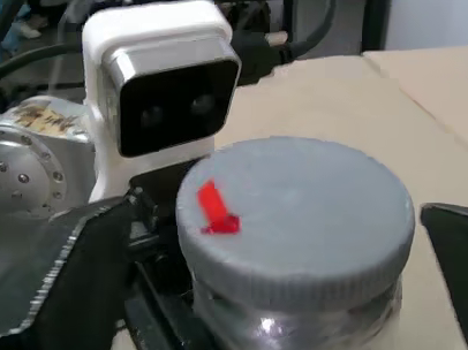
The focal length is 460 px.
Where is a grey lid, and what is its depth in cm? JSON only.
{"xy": [322, 244], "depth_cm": 8.2}
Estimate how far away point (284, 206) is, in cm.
9.1
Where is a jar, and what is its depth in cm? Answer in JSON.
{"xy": [299, 291], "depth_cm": 7.6}
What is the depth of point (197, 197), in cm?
9.4
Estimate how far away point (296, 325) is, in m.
0.080
